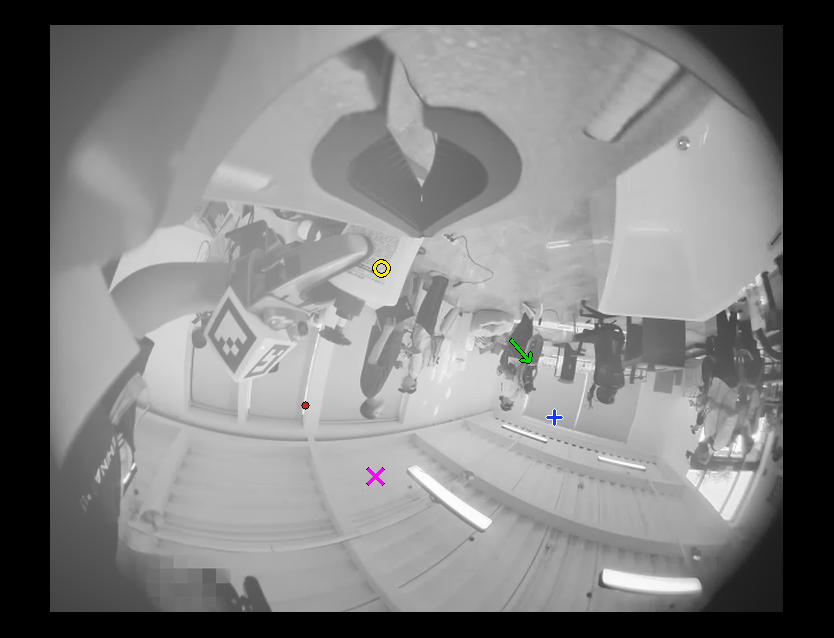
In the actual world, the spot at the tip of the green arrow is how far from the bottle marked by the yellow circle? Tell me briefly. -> 2.71 meters or so.
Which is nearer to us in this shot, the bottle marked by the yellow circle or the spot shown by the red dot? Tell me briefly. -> Looks like the bottle marked by the yellow circle.
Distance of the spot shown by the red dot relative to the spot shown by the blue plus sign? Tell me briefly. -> Around 6.44 meters.
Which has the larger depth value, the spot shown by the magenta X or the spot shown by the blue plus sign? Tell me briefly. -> The spot shown by the blue plus sign is further away.
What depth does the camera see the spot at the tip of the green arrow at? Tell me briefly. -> About 2.24 meters.
